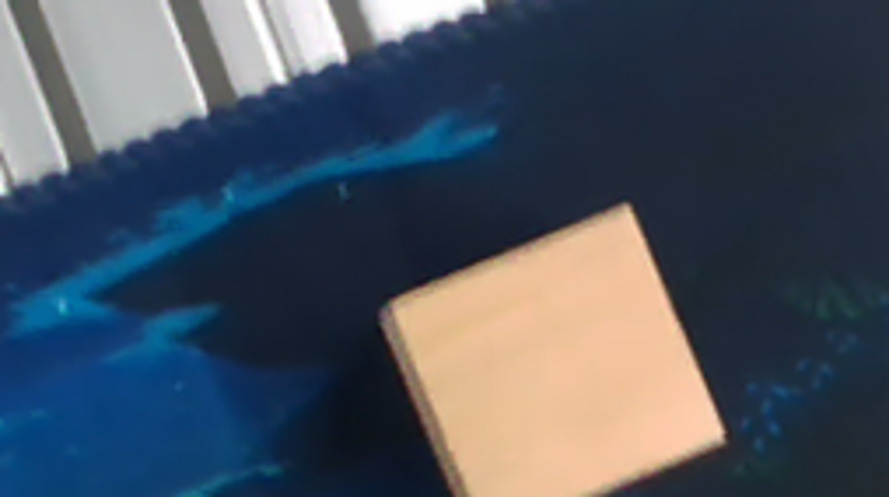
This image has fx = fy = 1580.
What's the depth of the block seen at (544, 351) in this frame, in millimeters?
365
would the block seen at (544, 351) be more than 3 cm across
yes
